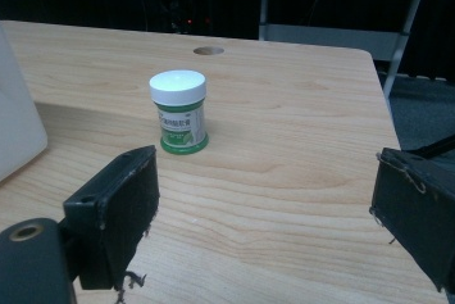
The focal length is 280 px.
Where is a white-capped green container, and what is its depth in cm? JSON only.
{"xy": [178, 85], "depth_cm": 19.3}
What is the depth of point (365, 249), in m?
0.149
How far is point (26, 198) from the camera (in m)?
0.178
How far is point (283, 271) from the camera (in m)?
0.139
